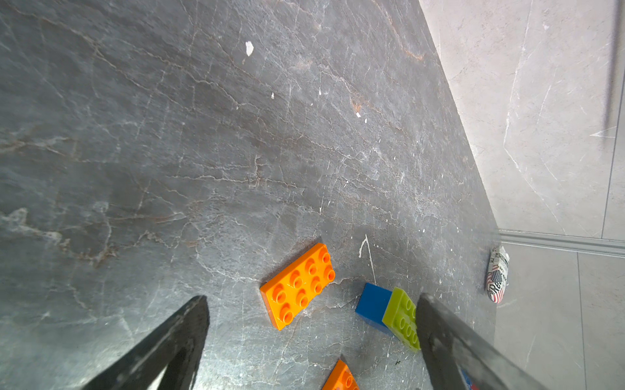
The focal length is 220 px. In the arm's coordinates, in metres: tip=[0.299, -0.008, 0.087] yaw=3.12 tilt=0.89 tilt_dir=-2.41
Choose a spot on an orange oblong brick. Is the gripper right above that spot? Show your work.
Orange oblong brick: at (289, 291)
Spot straight below the gripper: (239, 272)
Offset right in the picture ≈ 0.036 m
Offset up in the picture ≈ -0.018 m
Picture right, in the arm's axes = (cos(yaw), sin(yaw)) = (cos(3.12), sin(3.12)) = (-1.000, 0.022)
Picture up, in the arm's axes = (-sin(yaw), cos(yaw)) = (-0.022, -1.000)
Move = offset right * picture right + offset up * picture up = 0.036 * (-1.000, 0.022) + (-0.018) * (-0.022, -1.000) = (-0.036, 0.019) m
New position = tip + move = (0.299, -0.008) + (-0.036, 0.019) = (0.263, 0.011) m
Length of the move = sqrt((-0.036)^2 + 0.019^2) = 0.041 m
Lined up (within 0.02 m)? 0.041 >= 0.02, so no
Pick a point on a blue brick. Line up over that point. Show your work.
Blue brick: at (376, 295)
Spot straight below the gripper: (239, 272)
Offset right in the picture ≈ 0.139 m
Offset up in the picture ≈ -0.044 m
Picture right, in the arm's axes = (cos(yaw), sin(yaw)) = (cos(3.12), sin(3.12)) = (-1.000, 0.022)
Picture up, in the arm's axes = (-sin(yaw), cos(yaw)) = (-0.022, -1.000)
Move = offset right * picture right + offset up * picture up = 0.139 * (-1.000, 0.022) + (-0.044) * (-0.022, -1.000) = (-0.138, 0.047) m
New position = tip + move = (0.299, -0.008) + (-0.138, 0.047) = (0.161, 0.039) m
Length of the move = sqrt((-0.138)^2 + 0.047^2) = 0.146 m
Lined up already (within 0.02 m)? 0.146 >= 0.02, so no
